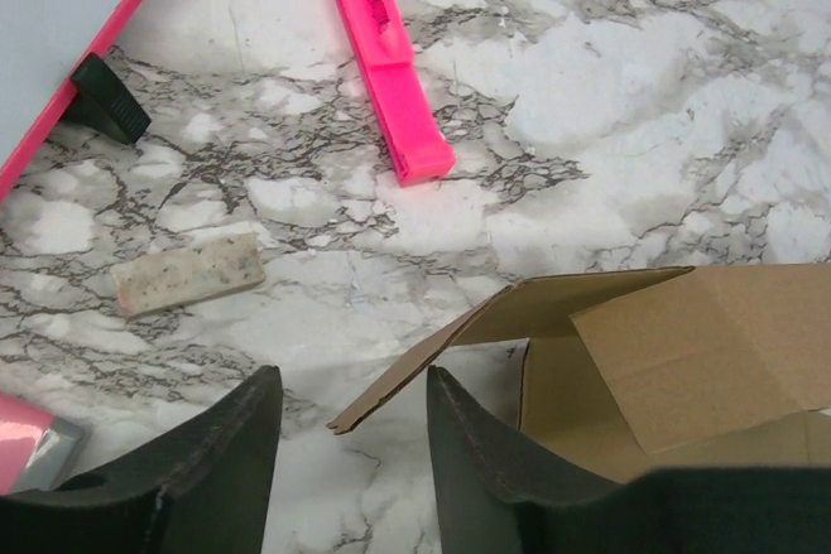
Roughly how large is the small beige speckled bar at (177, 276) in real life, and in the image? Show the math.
True span ≈ 5.3 cm
Opposite edges: (116, 292), (258, 256)
Apparent span = √((258 − 116)² + (292 − 256)²) = 146 px
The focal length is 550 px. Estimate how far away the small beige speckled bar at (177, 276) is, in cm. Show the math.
Depth = focal length × true span / apparent span = 550 × 5.3 / 146 = 20.0 cm
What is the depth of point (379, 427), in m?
0.232
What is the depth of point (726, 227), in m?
0.333
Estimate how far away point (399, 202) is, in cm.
25.6
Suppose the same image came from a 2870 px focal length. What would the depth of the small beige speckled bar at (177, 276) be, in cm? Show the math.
Depth = focal length × true span / apparent span = 2870 × 5.3 / 146 = 104.2 cm
